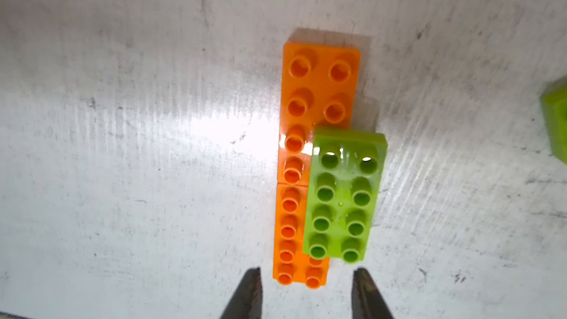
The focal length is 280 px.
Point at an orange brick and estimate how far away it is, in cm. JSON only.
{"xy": [320, 70], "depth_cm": 11.7}
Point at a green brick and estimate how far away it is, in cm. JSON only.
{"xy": [348, 152], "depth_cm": 11.8}
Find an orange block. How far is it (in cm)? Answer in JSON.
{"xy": [296, 266], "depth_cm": 15.3}
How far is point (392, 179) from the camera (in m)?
0.15
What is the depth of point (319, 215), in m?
0.13
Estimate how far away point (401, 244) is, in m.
0.17
